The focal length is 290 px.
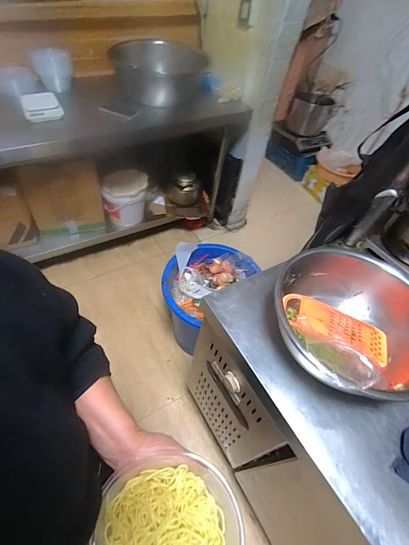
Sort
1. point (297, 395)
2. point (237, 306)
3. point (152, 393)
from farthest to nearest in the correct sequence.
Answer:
point (152, 393), point (237, 306), point (297, 395)

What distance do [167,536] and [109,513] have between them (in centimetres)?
7.4

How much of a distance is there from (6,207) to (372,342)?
1468 mm

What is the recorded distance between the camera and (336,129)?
97.08 inches

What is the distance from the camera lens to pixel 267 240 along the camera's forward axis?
214.2 centimetres

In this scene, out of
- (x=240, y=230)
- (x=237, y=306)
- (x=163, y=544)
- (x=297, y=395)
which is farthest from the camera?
(x=240, y=230)

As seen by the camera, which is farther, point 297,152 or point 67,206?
point 297,152

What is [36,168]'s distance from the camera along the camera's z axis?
121.7 centimetres

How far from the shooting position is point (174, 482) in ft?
1.29

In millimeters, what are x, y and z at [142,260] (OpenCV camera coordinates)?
(-400, -81, 1815)

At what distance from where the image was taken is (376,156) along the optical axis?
31.67 inches

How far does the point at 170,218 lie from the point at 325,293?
1213 millimetres

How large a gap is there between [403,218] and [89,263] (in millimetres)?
1516

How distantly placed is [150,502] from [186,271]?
98.9cm

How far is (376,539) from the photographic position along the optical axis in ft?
1.63

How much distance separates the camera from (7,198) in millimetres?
1255

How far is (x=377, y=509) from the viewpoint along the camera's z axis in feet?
1.71

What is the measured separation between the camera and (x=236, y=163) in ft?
5.70

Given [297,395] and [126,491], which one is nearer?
[126,491]

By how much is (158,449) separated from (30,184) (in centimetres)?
131.4

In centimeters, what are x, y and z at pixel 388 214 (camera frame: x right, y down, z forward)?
(51.8, -16.8, 87.7)

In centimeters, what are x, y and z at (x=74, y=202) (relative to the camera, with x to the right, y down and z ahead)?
(-65.5, -35.0, 140.2)

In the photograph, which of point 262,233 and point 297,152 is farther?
point 297,152
